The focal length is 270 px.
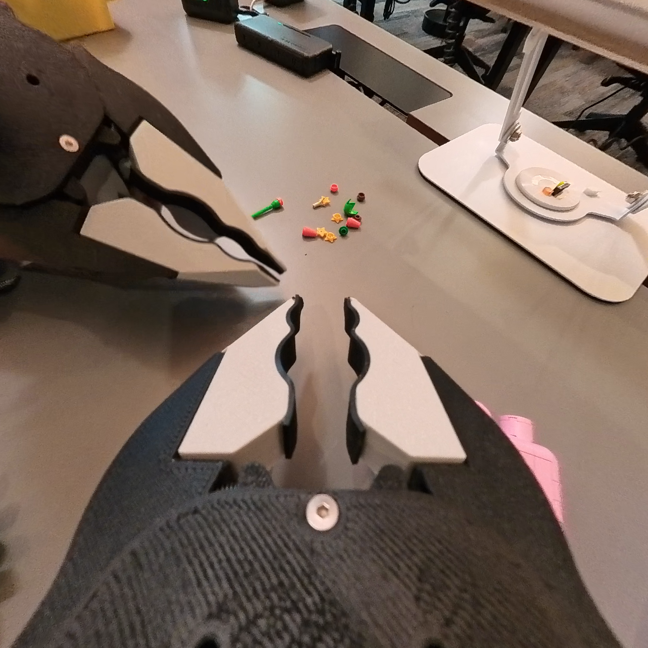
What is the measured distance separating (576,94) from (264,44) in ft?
9.382

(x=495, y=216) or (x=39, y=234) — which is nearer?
(x=39, y=234)

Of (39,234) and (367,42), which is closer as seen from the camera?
(39,234)

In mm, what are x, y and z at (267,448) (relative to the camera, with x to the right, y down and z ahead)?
(-14, 31, 68)

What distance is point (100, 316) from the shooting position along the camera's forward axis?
0.181m

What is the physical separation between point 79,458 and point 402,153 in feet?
1.215

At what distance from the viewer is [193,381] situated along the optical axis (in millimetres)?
82

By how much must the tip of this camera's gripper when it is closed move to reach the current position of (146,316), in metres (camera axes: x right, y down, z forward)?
(-0.120, 0.009, 0.032)

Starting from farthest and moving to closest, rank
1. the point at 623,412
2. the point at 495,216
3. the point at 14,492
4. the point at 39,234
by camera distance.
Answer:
the point at 495,216, the point at 623,412, the point at 14,492, the point at 39,234

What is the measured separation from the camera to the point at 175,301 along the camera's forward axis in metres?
0.191

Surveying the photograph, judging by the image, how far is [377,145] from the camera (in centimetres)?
30.0

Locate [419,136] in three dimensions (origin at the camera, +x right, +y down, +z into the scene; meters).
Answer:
(0.111, -0.219, 0.317)

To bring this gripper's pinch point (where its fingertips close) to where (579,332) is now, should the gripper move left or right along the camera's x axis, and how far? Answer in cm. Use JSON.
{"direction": "right", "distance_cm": 19.6}

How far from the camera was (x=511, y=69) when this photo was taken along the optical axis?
206.7 centimetres

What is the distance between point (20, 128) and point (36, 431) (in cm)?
14.6

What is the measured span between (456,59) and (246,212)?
2282 mm

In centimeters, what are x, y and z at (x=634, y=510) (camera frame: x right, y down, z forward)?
(17.6, 10.6, 15.4)

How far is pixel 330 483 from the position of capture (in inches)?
5.84

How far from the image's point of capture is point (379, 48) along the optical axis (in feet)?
1.376

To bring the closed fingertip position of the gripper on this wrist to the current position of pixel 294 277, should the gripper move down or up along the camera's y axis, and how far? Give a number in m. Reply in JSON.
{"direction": "up", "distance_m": 0.021}

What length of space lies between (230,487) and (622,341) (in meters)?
0.289

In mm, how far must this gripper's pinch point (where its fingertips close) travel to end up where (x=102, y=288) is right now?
161

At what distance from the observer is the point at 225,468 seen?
0.202 feet

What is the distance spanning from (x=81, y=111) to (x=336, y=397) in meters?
0.182

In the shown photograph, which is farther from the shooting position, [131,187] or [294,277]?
[294,277]

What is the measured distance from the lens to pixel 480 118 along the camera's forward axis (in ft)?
1.140

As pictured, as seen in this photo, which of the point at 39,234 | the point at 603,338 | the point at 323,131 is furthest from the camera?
the point at 323,131
